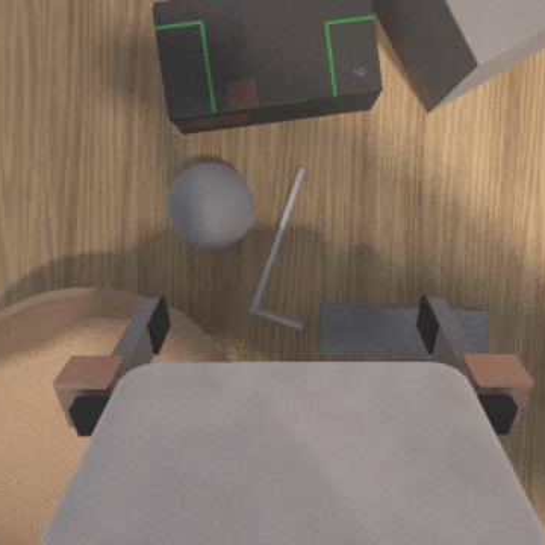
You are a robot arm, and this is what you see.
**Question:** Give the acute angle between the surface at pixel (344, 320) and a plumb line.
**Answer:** 90°

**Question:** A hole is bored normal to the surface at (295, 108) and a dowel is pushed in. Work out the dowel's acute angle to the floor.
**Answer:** 1°

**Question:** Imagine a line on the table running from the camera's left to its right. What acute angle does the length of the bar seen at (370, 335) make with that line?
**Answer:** 2°

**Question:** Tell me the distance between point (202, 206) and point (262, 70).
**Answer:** 7.2 cm

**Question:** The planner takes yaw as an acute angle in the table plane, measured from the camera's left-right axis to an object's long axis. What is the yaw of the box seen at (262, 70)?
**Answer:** 8°

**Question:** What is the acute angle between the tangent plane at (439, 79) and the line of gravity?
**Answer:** 0°

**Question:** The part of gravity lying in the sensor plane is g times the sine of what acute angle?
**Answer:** 4°

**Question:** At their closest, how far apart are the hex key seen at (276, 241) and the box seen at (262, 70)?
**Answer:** 2.6 cm

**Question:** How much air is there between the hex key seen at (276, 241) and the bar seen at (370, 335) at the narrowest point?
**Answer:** 0.9 cm

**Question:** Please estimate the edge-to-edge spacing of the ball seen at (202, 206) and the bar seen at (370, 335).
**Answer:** 5.5 cm

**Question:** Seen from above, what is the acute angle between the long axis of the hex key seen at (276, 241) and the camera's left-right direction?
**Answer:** 71°

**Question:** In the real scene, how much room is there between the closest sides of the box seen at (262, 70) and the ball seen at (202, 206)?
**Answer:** 2.2 cm

